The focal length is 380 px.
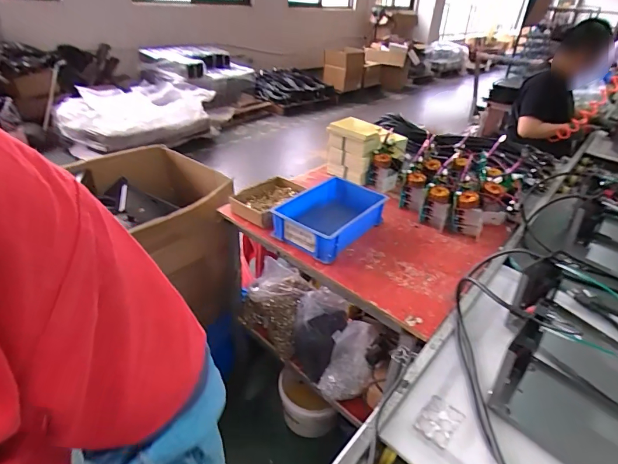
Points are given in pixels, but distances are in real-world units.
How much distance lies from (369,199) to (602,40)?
1.43 metres

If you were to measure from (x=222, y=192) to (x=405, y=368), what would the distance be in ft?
2.62

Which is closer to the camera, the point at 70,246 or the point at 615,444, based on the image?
the point at 70,246

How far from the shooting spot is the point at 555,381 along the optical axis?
0.67m

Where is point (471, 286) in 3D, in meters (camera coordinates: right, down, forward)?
(0.377, 0.127, 0.860)

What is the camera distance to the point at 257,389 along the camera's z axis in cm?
150.5

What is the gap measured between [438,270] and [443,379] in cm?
33.4

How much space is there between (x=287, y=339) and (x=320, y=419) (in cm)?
31.6

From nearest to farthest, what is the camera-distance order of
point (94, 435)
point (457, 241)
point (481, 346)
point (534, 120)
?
point (94, 435) < point (481, 346) < point (457, 241) < point (534, 120)

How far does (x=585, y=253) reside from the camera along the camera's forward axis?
3.386ft

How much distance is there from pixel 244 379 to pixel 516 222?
1.15 meters

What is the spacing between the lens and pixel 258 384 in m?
1.50

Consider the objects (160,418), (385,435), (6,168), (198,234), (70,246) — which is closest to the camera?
(6,168)

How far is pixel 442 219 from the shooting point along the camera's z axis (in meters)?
1.09

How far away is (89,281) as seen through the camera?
175mm

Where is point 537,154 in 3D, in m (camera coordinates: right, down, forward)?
(0.907, -0.304, 1.435)

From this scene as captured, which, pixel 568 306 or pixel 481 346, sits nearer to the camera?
pixel 481 346

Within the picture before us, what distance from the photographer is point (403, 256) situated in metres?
1.00

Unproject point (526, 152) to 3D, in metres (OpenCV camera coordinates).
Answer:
(0.852, -0.310, 1.422)

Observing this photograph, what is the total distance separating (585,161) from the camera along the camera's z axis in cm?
175.6

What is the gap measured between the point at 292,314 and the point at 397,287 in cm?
43.1

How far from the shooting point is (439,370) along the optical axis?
0.68 m
